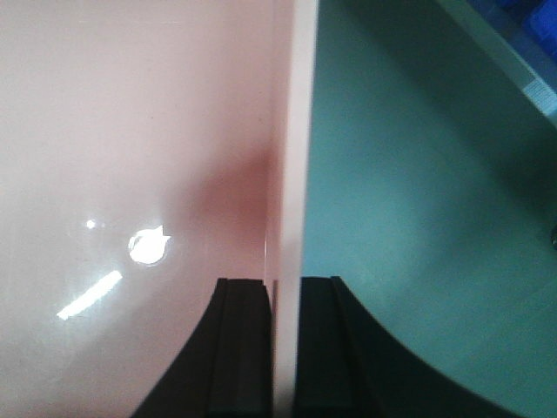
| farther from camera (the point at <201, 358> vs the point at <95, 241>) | the point at <95, 241> |
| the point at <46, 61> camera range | 18 centimetres |
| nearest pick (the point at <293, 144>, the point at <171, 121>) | the point at <293, 144> |
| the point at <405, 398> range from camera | 7 centimetres |
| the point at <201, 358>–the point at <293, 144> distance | 6 centimetres |
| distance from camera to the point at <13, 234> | 18 centimetres |
